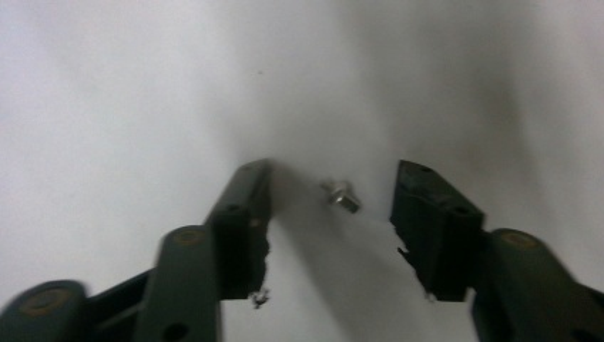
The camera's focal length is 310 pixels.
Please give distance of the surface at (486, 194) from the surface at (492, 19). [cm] Around 5.8 cm, point to point.
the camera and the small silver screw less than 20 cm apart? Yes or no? yes
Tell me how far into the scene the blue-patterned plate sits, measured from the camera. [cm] I can't tell, because I don't see any blue-patterned plate.
